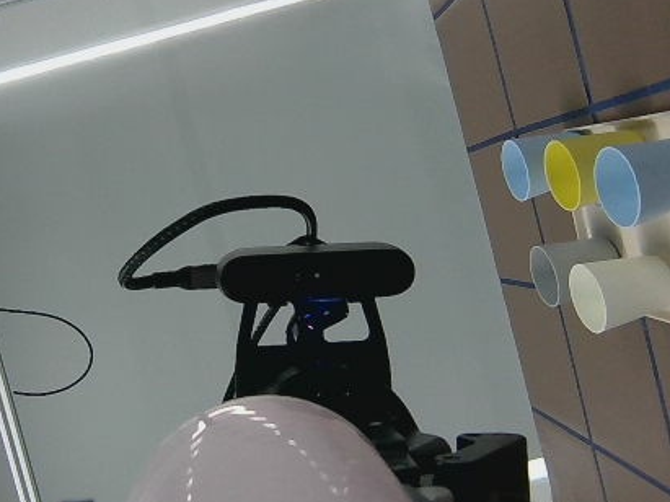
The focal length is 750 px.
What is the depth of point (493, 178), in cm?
125.6
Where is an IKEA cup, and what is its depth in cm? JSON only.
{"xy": [617, 292], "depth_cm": 79.7}
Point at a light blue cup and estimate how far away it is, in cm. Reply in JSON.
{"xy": [646, 180], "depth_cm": 65.6}
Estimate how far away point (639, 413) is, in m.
0.950
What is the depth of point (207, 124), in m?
2.336
